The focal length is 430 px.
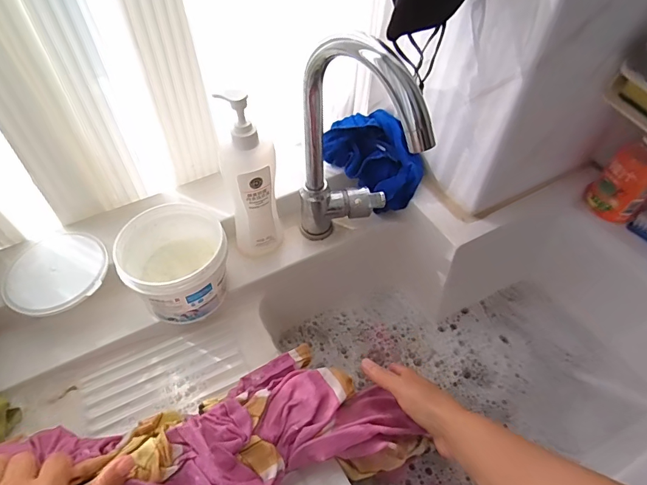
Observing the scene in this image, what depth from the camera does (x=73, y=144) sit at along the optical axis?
51.7cm

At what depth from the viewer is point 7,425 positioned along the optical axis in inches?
18.14

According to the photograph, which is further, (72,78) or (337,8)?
(337,8)

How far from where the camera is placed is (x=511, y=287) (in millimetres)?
732

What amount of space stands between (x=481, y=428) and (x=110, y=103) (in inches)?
20.90

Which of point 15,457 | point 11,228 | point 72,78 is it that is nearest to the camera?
point 15,457

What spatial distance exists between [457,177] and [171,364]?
0.45m

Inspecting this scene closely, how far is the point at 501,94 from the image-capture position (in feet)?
1.61

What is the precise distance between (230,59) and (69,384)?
477mm

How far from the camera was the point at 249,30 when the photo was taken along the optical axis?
594 millimetres

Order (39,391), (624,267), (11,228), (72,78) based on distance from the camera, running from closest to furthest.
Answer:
(72,78), (39,391), (11,228), (624,267)

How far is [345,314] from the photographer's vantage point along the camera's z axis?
697 mm

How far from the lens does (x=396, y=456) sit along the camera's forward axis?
0.47 metres

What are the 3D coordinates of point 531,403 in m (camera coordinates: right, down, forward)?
(0.283, 0.221, 0.618)

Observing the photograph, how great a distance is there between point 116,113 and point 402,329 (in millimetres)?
507

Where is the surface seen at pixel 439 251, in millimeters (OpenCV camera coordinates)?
(159, 13, 613)

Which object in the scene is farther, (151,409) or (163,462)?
(151,409)

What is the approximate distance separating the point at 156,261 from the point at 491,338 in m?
0.50

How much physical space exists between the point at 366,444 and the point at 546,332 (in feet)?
1.25

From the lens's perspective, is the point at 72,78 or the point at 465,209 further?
the point at 465,209

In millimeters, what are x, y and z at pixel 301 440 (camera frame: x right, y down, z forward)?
(-23, 198, 435)

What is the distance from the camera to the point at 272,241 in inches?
23.62

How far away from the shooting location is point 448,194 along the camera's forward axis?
63.5cm
